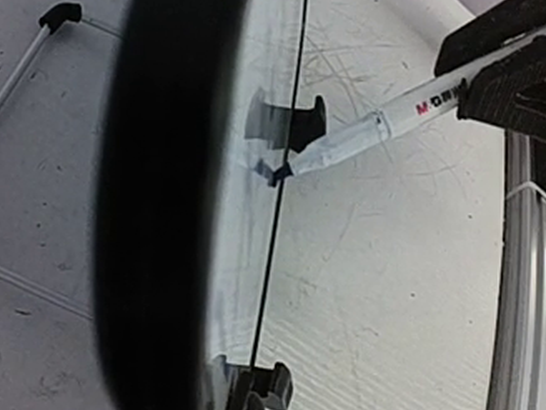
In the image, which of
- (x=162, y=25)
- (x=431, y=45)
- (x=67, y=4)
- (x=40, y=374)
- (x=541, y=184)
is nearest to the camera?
(x=162, y=25)

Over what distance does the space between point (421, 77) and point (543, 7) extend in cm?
33.1

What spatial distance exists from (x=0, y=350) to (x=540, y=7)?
0.748ft

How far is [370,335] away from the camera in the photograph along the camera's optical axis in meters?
0.312

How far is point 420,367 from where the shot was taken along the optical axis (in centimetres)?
32.3

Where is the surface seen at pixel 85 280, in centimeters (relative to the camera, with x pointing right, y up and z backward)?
(-7.9, -3.4, -23.2)

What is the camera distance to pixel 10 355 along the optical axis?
0.200 m

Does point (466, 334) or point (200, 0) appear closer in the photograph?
point (200, 0)

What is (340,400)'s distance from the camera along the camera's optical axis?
0.920 ft

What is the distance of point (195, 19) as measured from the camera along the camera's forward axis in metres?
0.043

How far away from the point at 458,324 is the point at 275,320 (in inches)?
5.75

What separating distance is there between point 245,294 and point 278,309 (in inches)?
0.85

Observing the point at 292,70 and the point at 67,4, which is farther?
the point at 292,70

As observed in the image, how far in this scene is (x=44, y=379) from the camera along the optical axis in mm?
204

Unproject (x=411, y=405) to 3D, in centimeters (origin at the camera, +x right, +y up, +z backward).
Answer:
(8.0, -11.5, -30.5)

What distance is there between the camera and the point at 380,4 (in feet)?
1.689

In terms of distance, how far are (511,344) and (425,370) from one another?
0.091m

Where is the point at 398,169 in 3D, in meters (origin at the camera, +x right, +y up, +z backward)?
(0.090, 0.024, -0.399)

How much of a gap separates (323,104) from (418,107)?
0.748 ft

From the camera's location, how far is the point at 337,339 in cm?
29.8

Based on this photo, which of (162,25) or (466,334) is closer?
(162,25)

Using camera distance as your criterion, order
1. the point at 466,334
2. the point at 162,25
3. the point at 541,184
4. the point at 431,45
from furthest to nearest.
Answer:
the point at 431,45, the point at 541,184, the point at 466,334, the point at 162,25

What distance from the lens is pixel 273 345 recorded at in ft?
0.898
